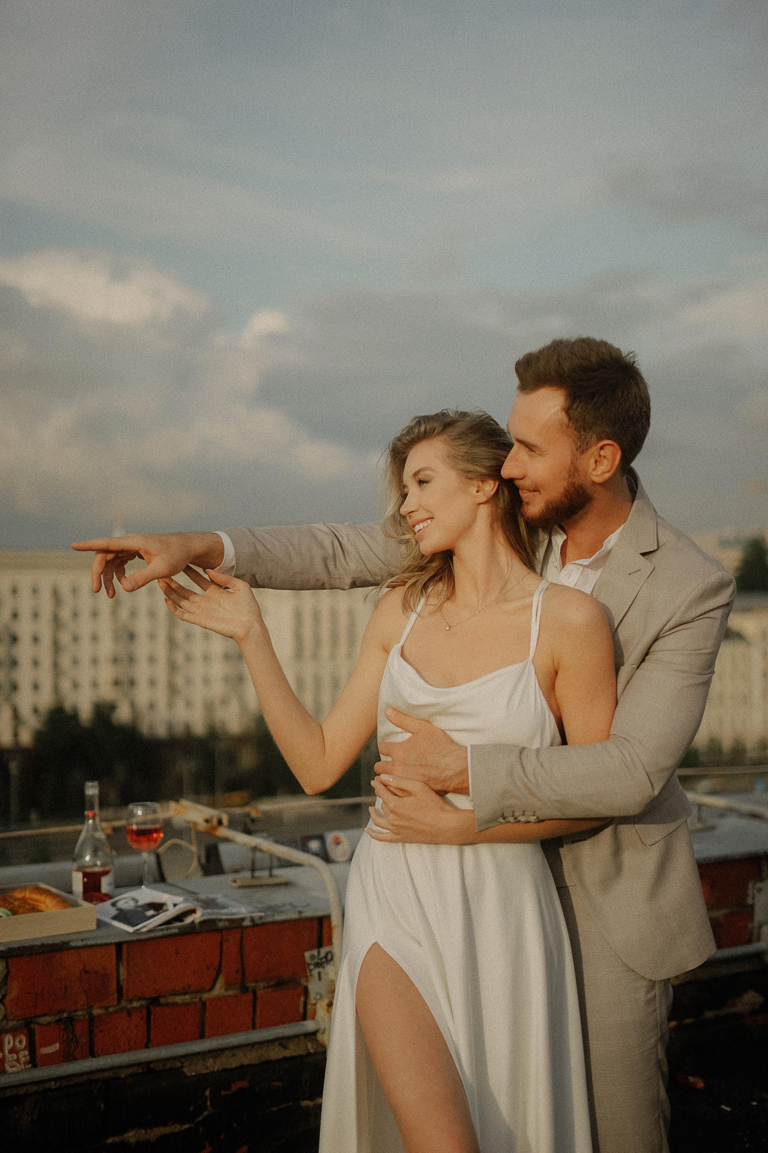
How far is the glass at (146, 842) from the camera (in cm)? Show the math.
Endpoints: (140, 802), (151, 883)
Actual span: about 19.9 cm
Span in pixels = sqrt((151 - 140)^2 + (883 - 802)^2) = 82 px
Focal length: about 1600 px
Depth = focal length * actual span / span in pixels = 1600 * 19.9 / 82 = 388.3 cm
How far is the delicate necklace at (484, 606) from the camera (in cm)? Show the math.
Endpoints: (445, 625), (521, 583)
Actual span: about 13.2 cm
Span in pixels = sqrt((521 - 445)^2 + (625 - 583)^2) = 87 px
Depth = focal length * actual span / span in pixels = 1600 * 13.2 / 87 = 242.8 cm
